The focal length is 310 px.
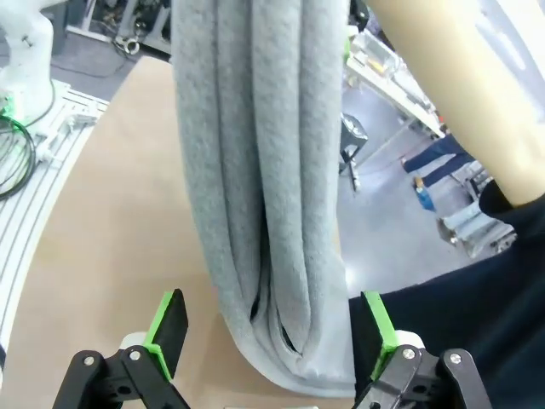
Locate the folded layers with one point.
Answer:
(256,170)

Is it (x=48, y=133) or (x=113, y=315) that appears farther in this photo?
(x=48, y=133)

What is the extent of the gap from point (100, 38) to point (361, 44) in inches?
77.18

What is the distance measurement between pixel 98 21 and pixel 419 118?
8.393 ft

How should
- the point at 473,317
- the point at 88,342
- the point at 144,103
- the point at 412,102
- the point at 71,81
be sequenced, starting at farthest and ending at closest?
the point at 412,102
the point at 71,81
the point at 144,103
the point at 473,317
the point at 88,342

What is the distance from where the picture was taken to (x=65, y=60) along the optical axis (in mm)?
1614

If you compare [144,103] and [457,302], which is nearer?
[457,302]

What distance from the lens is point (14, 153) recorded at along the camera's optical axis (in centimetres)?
52.1

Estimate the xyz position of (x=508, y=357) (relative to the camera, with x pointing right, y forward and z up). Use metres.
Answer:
(0.344, 0.315, -0.212)

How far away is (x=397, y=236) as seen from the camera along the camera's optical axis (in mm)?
2499

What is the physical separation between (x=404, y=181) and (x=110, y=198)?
324.0 centimetres

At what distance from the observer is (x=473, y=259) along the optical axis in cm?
320.8

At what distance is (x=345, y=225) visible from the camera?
2.191m

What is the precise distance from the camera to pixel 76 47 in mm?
1730

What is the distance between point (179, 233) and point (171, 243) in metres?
0.023

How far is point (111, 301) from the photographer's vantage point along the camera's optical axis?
38.5cm

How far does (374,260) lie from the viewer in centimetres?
216.0

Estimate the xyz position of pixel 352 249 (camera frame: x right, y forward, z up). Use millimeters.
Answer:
(564, 2098, -262)
